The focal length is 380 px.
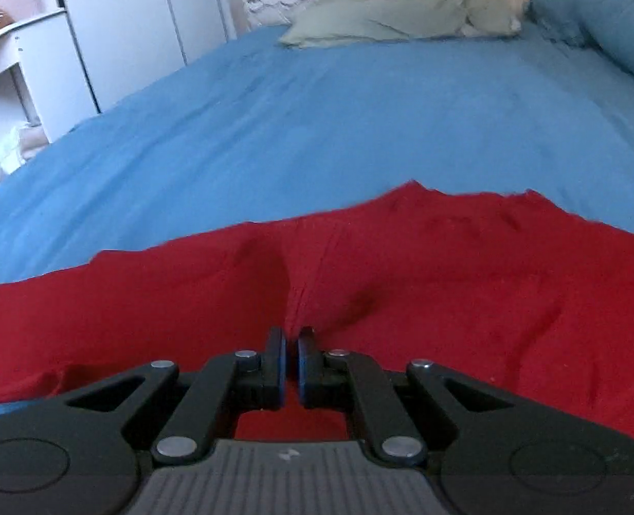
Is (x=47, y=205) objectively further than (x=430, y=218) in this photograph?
Yes

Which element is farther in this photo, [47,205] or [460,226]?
[47,205]

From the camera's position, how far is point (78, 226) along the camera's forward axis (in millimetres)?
340

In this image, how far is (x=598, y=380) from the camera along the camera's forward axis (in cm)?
13.3

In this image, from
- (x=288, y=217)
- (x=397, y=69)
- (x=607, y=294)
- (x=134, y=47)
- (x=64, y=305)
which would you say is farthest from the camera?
(x=134, y=47)

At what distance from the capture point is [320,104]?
513 millimetres

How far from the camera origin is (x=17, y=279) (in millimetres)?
282

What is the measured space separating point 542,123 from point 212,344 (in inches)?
16.78

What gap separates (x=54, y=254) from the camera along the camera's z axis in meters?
0.306

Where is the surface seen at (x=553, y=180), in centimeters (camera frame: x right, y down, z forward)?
(20.7, -6.5, 28.2)

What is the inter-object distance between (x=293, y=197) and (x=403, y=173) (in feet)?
0.324

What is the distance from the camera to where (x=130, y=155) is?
1.547ft

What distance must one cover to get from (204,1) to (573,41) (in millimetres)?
1400

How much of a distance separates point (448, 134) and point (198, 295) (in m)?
0.306

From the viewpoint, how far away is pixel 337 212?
0.826 ft

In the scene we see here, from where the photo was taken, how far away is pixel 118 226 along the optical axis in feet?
1.073

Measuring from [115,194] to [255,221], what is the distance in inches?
7.95

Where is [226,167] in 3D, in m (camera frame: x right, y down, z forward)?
(-0.095, -0.095, 0.387)

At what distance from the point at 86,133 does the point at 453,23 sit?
2.918ft

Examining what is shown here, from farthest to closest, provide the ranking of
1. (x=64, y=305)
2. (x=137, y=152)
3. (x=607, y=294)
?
1. (x=137, y=152)
2. (x=64, y=305)
3. (x=607, y=294)

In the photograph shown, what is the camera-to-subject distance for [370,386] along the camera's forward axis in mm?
80

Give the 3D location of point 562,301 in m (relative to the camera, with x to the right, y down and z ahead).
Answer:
(0.130, 0.023, 0.171)

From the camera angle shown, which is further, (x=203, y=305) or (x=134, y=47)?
(x=134, y=47)
